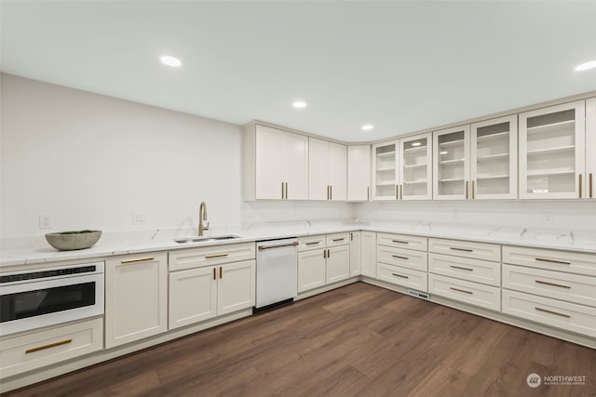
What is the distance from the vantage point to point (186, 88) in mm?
2395

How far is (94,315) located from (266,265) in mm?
1597

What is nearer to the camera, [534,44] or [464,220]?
[534,44]

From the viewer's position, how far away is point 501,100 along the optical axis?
2.66 metres

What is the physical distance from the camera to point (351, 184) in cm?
450

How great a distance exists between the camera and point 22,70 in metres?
2.05

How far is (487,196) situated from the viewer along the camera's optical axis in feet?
10.3

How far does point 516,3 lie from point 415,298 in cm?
320

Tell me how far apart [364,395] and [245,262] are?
1.65 meters

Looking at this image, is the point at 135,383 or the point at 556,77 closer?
the point at 135,383

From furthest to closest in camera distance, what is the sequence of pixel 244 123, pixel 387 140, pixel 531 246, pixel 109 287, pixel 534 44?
1. pixel 387 140
2. pixel 244 123
3. pixel 531 246
4. pixel 109 287
5. pixel 534 44

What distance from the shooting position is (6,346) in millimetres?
1682

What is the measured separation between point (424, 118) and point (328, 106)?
1357 millimetres

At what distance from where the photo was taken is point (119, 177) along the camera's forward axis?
260cm

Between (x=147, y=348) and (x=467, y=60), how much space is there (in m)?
3.63

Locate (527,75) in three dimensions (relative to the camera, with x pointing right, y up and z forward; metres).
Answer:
(1.97, 1.06, 2.12)

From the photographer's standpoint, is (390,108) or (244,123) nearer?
(390,108)

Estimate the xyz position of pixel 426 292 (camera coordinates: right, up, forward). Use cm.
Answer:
(170, -125, 329)

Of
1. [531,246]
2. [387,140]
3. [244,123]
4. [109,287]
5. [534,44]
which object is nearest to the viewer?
[534,44]

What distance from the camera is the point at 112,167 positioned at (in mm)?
2555

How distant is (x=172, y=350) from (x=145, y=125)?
2.33 m

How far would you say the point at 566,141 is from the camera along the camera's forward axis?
2727mm

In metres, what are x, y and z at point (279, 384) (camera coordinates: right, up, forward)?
(-0.13, -1.36, 1.81)
